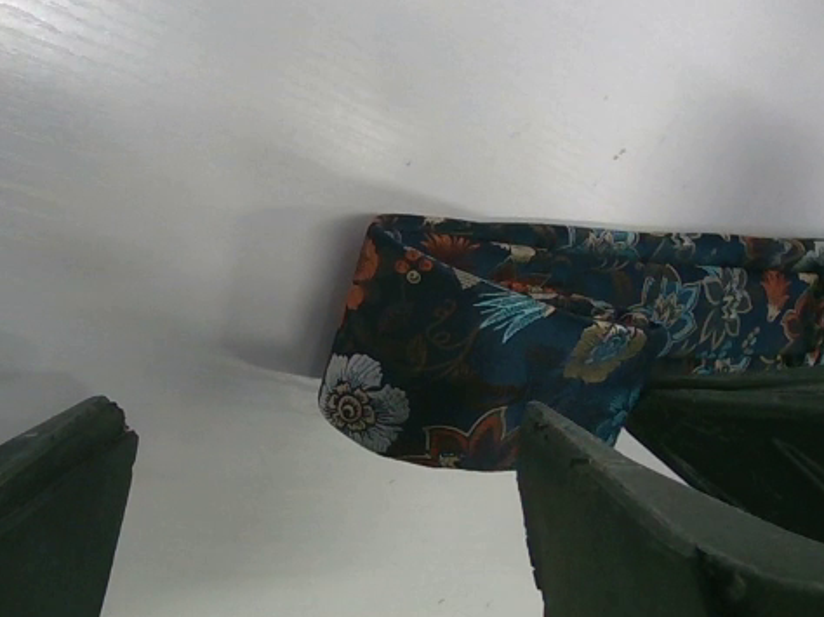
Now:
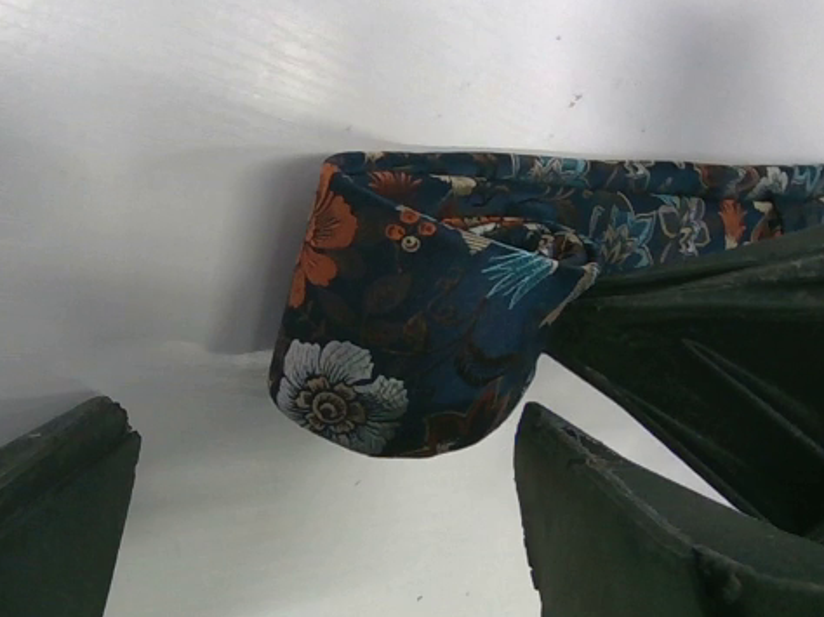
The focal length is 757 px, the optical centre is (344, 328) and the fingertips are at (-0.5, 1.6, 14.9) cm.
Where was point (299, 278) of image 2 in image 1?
[343, 307]
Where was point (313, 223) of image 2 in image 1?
[357, 265]
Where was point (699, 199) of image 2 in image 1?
[742, 269]
